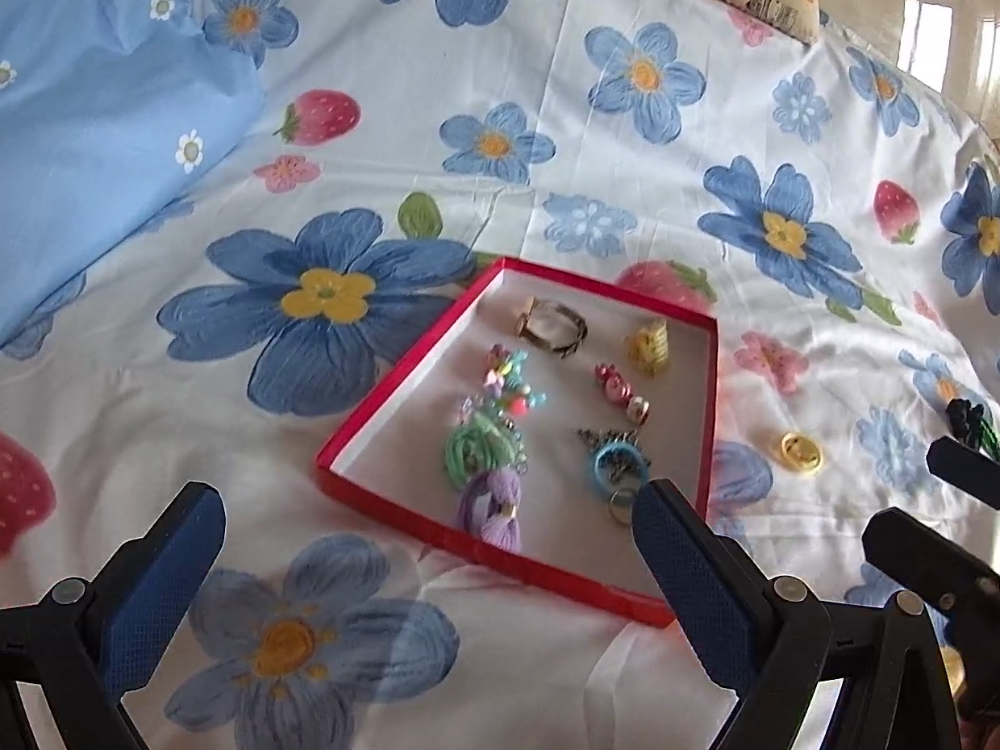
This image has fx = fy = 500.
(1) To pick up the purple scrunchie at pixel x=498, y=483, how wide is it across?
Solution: Probably around 33 mm.
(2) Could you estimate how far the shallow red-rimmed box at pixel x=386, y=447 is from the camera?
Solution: The depth is 315 mm.
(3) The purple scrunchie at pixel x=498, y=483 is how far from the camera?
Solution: 271 mm or so.
